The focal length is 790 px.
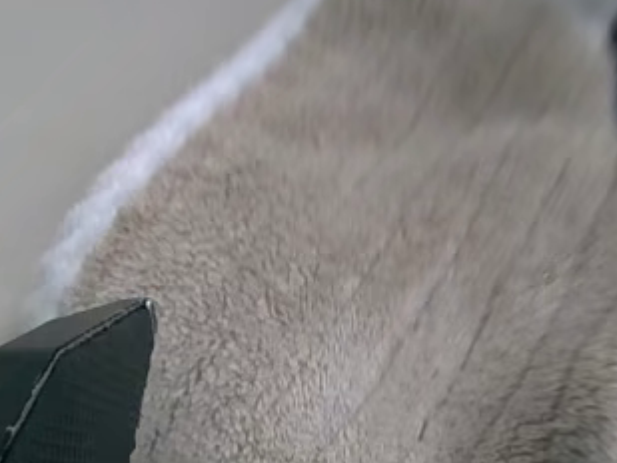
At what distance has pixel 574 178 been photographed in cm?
17.2

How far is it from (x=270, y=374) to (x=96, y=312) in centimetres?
4.3

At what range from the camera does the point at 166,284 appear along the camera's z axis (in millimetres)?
140

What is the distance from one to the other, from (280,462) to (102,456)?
0.160 ft

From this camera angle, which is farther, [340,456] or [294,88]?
[294,88]

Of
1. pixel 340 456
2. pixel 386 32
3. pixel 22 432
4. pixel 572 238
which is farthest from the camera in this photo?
pixel 386 32

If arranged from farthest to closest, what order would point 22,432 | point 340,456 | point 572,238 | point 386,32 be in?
point 386,32, point 572,238, point 340,456, point 22,432

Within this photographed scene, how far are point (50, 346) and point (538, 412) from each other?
0.082m

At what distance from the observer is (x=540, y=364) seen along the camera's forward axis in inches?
5.28

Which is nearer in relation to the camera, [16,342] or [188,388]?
[16,342]

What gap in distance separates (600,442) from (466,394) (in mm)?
24

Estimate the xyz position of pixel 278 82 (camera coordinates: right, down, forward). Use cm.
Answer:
(-0.7, -3.5, 18.7)

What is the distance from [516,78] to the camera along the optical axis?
192 mm

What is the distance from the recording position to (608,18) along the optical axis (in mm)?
197

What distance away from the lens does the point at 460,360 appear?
0.452ft

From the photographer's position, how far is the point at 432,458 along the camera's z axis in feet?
0.415

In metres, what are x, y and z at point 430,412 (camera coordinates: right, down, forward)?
(0.021, 0.031, 0.131)

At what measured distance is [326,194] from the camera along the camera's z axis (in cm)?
16.4

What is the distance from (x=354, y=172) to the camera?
6.76 inches

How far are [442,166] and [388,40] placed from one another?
4.0cm

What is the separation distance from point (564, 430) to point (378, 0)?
0.121m

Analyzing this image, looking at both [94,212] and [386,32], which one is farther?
[386,32]

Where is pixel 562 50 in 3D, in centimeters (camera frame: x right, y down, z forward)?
(6.3, -4.5, 19.3)
